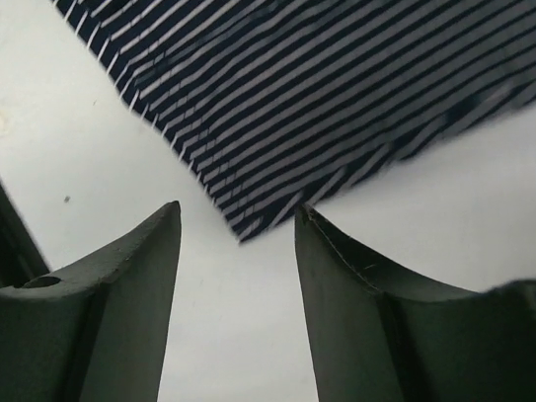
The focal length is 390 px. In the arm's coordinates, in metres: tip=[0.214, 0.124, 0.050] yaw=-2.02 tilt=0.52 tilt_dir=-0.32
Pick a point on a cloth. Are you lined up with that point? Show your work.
Cloth: at (297, 58)
Spot straight below the gripper: (242, 174)
Error right in the picture ≈ 0.023 m
Error up in the picture ≈ 0.054 m
Picture right, in the arm's axes = (cos(yaw), sin(yaw)) = (cos(-2.02), sin(-2.02)) = (-0.434, -0.901)
Picture up, in the arm's axes = (-sin(yaw), cos(yaw)) = (0.901, -0.434)
Move = error right · picture right + error up · picture up = 0.023 · (-0.434, -0.901) + 0.054 · (0.901, -0.434) = (0.039, -0.044) m
Target = tip + move = (0.214, 0.124) + (0.039, -0.044) = (0.253, 0.080) m
Length of the move = √(0.039² + (-0.044)²) = 0.059 m
Lined up (within 0.02 m)? 0.059 ≥ 0.02, so no
